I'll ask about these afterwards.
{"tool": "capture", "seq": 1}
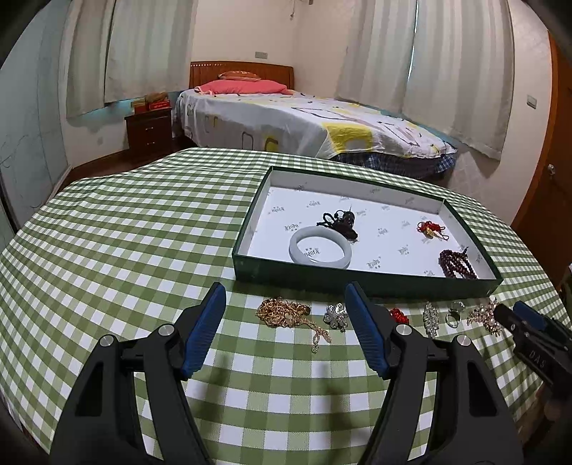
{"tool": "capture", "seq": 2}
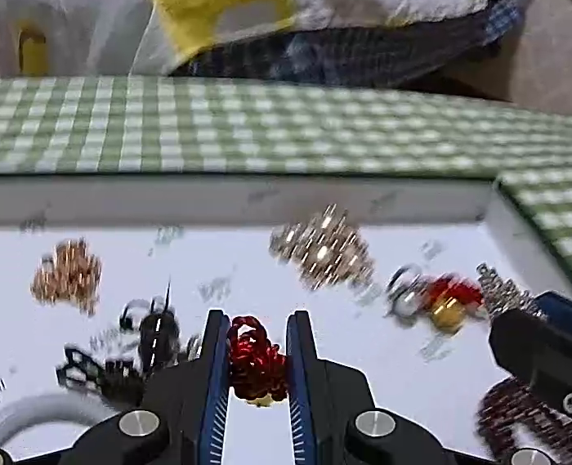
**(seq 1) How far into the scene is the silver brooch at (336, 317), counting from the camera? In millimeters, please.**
Around 172 mm.

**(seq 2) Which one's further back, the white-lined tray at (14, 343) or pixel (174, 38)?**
Pixel (174, 38), I'd say.

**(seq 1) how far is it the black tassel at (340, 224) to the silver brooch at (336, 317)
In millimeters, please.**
Somewhere around 127 mm.

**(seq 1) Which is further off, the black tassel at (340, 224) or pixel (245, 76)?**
Pixel (245, 76) lies farther out.

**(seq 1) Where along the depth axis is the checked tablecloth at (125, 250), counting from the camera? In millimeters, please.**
Close to 210 mm.

